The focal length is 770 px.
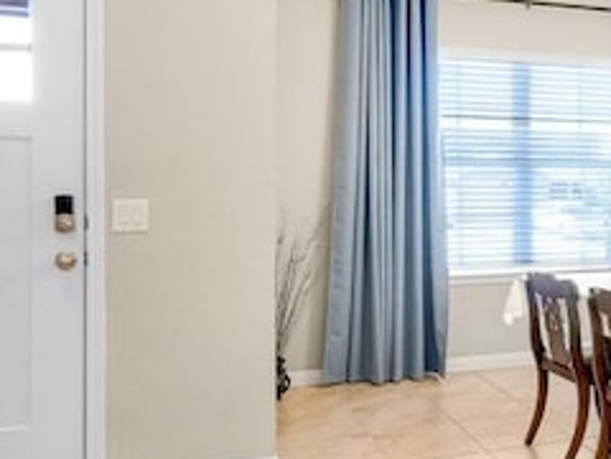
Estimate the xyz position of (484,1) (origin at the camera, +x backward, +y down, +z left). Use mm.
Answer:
(-4731, -1452, -1141)

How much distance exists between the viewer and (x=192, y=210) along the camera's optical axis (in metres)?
3.25

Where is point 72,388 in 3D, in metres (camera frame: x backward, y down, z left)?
(-3.22, 0.60, 0.84)

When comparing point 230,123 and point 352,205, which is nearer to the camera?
point 230,123

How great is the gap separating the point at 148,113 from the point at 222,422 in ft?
4.17

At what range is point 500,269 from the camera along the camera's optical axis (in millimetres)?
4949

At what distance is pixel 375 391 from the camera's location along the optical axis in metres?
4.49

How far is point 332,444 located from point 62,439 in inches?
44.8

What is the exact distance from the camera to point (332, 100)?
183 inches

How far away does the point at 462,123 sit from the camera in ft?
15.9

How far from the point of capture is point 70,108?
3143mm

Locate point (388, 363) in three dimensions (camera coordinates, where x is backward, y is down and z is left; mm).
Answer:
(-4631, 794, -513)

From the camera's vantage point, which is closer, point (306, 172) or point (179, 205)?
point (179, 205)

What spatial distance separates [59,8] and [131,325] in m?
1.22

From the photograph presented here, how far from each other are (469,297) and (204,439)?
7.13 ft

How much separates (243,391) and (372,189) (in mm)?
1631

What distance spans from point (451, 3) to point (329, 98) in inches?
39.0

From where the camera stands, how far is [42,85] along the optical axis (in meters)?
3.12

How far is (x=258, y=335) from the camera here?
131 inches

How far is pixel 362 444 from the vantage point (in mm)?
3640
